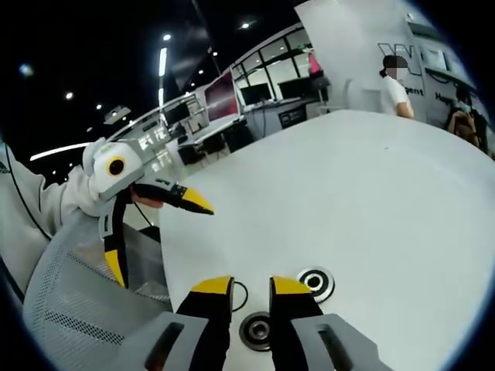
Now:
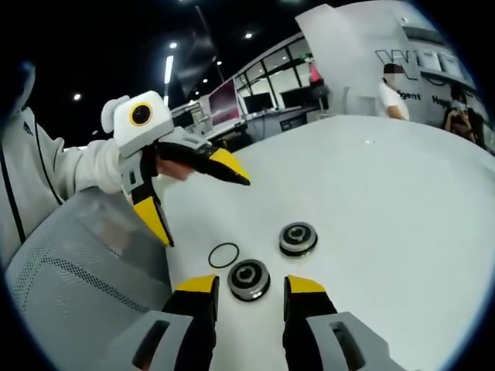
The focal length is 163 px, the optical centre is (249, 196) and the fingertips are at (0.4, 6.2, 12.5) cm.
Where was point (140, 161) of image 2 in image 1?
[113, 208]
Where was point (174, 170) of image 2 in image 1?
[151, 204]
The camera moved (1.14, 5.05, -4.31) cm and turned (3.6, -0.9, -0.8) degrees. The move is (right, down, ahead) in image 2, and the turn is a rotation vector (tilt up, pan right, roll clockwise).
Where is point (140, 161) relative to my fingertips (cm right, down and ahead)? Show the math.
In image 1: (113, 208)
Lens distortion: too large to triangulate
Depth by eye ~ 14.8 cm
Right of the camera ~ -12.0 cm
Down from the camera ~ -3.9 cm
Offset = (right, down, depth) - fingertips = (-12.0, -3.9, 14.8) - (0.4, 6.2, 12.5) = (-12.4, -10.1, 2.3) cm
Would the fingertips close on that exact spot? no
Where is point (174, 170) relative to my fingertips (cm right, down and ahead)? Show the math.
In image 1: (151, 204)
Lens distortion: large, but it has little effect on this depth
With the camera's turn undone = (151, 204) rotated by (-3.6, 0.9, 0.8) degrees = (154, 213)
Shift in y = 213 - 170 = 43 px
Pixels from centre = 213 - 196 = 17 px
Depth = (focal length * move down - pixels from centre * move ahead) / shift = (163 * 5.05 - 17 * (-4.31)) / 43 = (823.15 - (-73.27)) / 43 = 896.42 / 43 = 20.8 cm
Right of the camera ~ -10.4 cm
Down from the camera ~ -3.6 cm
Offset = (right, down, depth) - fingertips = (-10.4, -3.6, 20.8) - (0.4, 6.2, 12.5) = (-10.8, -9.8, 8.3) cm
Would the fingertips close on that exact spot? no
